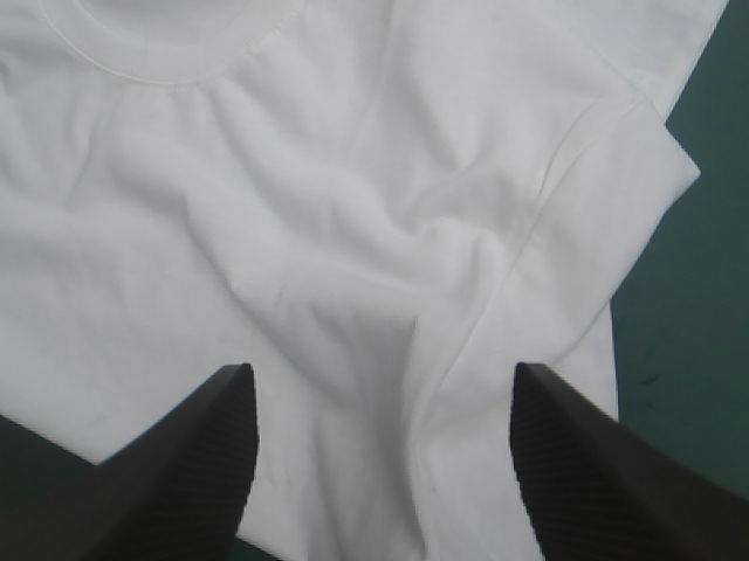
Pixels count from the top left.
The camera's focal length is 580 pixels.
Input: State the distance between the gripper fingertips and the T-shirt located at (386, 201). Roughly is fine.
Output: 156 millimeters
